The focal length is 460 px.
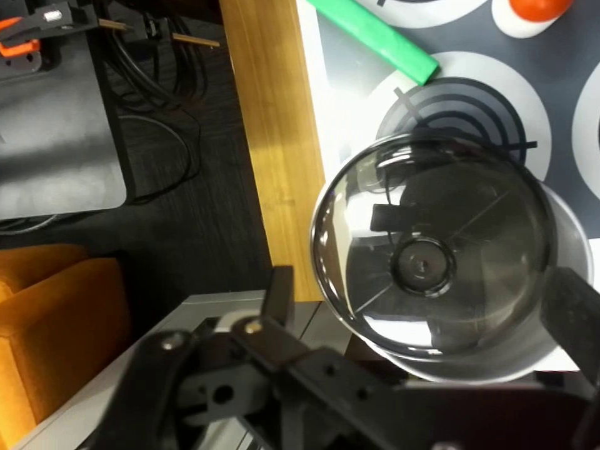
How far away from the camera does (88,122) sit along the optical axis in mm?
453

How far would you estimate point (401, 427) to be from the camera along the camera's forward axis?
0.238 feet

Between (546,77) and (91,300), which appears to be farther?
(91,300)

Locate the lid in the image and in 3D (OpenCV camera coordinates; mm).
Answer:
[480, 218], at (81, -3, 199)

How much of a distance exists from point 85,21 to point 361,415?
16.54 inches

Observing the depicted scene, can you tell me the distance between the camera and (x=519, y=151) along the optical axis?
0.26 m

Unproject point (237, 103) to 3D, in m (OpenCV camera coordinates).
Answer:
(-0.158, -0.313, 1.197)

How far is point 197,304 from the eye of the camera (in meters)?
1.37

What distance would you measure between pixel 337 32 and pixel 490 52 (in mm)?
87

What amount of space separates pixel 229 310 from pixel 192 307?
11.7cm

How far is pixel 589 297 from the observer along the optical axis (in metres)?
0.13

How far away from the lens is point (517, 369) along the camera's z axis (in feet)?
0.77

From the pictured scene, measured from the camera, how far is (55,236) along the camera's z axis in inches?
58.35

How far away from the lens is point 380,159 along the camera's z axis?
216 mm

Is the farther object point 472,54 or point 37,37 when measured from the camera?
point 37,37

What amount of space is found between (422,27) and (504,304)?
158mm

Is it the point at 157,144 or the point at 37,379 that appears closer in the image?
the point at 37,379

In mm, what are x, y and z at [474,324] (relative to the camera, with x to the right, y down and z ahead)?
(83, 48, 213)
